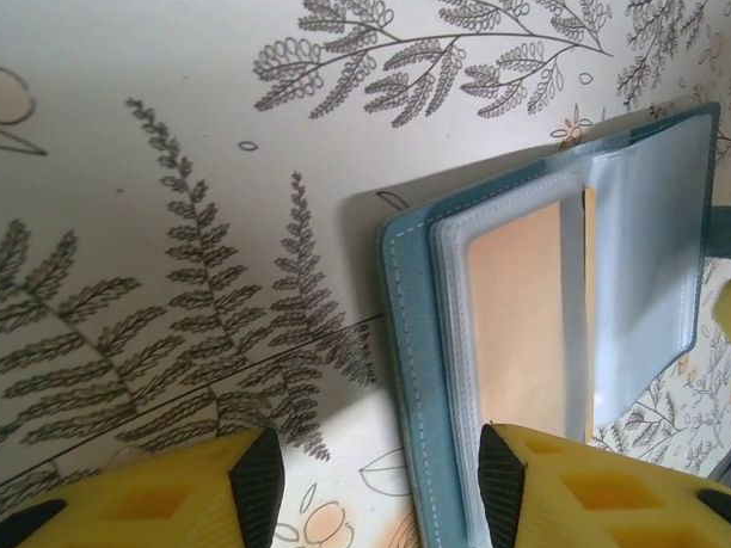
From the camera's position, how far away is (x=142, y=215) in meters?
0.07

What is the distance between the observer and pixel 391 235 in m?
0.09

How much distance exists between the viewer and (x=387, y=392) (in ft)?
0.36

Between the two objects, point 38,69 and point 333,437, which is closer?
point 38,69

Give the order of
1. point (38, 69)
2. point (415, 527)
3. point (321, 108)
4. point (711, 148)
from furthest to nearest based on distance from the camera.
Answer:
point (711, 148) → point (415, 527) → point (321, 108) → point (38, 69)

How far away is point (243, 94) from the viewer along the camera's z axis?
0.08 metres

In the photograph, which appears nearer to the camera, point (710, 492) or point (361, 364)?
point (710, 492)

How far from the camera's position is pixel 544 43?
0.12 m

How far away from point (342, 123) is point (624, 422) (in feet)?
0.58

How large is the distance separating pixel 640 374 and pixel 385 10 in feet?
0.53

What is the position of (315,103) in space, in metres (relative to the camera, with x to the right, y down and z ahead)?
(-0.009, -0.031, 0.085)

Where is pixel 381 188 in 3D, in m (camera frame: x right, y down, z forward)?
(0.003, -0.018, 0.097)

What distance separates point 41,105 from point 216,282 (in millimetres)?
35

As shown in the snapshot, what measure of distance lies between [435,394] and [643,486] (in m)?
0.05

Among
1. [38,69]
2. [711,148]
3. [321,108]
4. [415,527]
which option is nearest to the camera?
[38,69]

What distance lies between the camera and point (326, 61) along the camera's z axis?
0.08m

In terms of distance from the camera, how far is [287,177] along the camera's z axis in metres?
0.08

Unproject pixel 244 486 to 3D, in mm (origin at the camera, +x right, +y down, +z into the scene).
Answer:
(-19, 34, 73)

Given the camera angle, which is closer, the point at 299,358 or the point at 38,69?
the point at 38,69

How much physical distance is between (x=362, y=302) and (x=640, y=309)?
0.12 metres

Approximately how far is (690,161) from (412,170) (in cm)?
12.4

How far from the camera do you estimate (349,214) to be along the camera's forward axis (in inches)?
3.69

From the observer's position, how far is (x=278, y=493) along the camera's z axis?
9.4 centimetres
